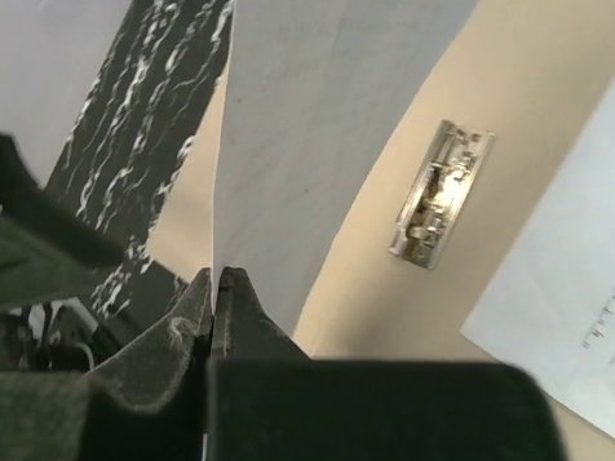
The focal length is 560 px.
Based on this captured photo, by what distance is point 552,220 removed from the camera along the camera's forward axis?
343 millimetres

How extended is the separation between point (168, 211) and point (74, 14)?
1.129 ft

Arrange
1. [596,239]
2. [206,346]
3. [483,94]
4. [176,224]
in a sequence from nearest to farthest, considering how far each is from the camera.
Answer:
1. [206,346]
2. [596,239]
3. [483,94]
4. [176,224]

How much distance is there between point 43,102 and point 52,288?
21.48 inches

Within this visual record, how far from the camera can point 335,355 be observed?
0.405 meters

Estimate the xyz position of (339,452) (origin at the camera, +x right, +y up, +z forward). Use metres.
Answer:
(0.002, -0.012, 0.031)

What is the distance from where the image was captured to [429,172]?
396 millimetres

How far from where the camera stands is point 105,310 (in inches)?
23.01

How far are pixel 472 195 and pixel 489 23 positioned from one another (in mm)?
124

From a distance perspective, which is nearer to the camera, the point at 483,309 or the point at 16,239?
the point at 16,239

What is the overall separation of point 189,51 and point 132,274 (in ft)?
0.828

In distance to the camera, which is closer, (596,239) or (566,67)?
(596,239)

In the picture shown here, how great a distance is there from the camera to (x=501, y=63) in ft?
1.263

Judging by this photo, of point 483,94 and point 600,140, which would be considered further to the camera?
point 483,94

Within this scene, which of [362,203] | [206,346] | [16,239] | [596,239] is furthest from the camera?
[362,203]

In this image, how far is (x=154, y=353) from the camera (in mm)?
84

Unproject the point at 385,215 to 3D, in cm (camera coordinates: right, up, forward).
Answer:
(5.4, 1.1, 40.8)

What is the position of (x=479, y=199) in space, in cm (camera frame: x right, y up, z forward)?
(10.9, 2.0, 37.1)

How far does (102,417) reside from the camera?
3.7 cm

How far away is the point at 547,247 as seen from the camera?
13.44 inches

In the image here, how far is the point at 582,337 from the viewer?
321mm

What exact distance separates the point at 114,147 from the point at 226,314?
0.599m

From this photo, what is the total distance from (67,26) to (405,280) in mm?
579
